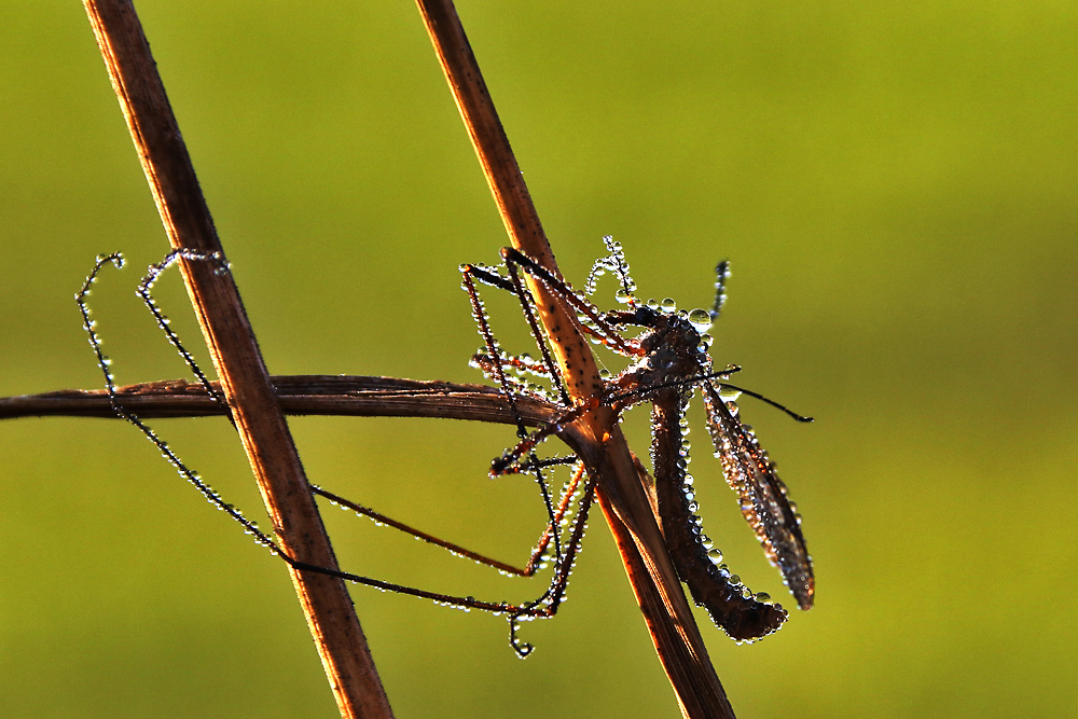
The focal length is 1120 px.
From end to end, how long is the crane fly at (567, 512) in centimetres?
3.7
